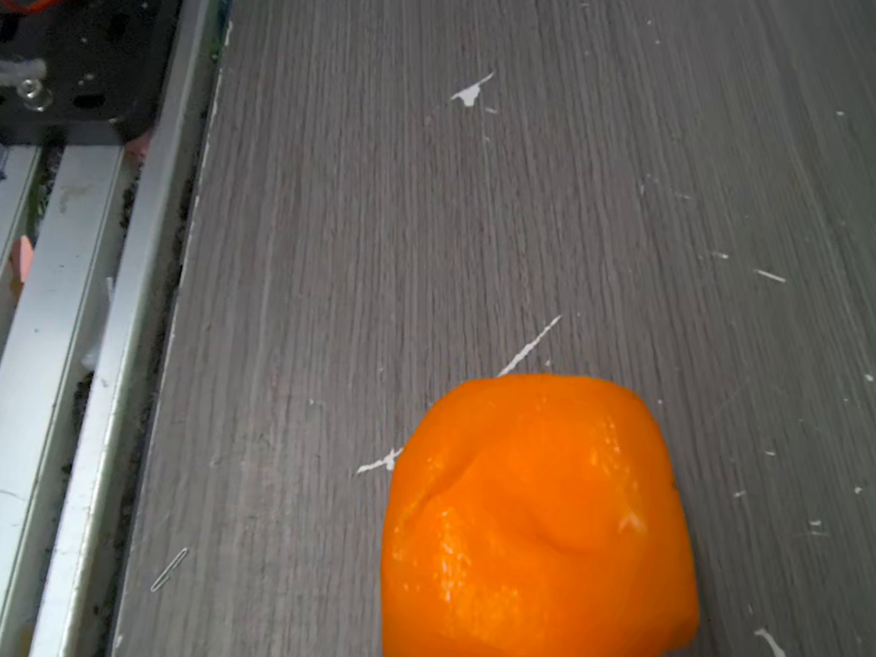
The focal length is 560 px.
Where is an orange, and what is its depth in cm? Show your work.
Position in the image: (539, 585)
Edges: (381, 568), (685, 530)
Apparent size = √((685 - 381)² + (568 - 530)²) = 306 px
Physical size ≈ 5.6 cm
Distance = focal length × physical size / apparent size = 560 × 5.6 / 306 = 10.2 cm
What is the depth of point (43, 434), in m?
0.169
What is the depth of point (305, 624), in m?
0.151
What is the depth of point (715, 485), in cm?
16.4
